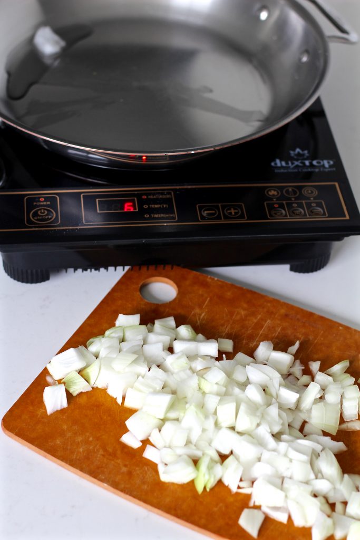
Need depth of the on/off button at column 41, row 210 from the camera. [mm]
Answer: Estimated at 672 mm.
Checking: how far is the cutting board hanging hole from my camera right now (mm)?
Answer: Roughly 716 mm.
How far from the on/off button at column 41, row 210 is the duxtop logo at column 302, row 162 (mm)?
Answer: Around 206 mm, point to point.
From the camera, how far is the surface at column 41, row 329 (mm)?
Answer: Roughly 682 mm from the viewpoint.
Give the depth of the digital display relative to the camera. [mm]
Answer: 680 mm, roughly.
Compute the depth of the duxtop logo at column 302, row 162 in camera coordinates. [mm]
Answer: 730 mm or so.
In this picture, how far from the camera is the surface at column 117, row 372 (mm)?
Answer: The surface at column 117, row 372 sits about 635 mm away.
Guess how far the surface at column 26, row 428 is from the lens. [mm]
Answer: Its depth is about 615 mm.
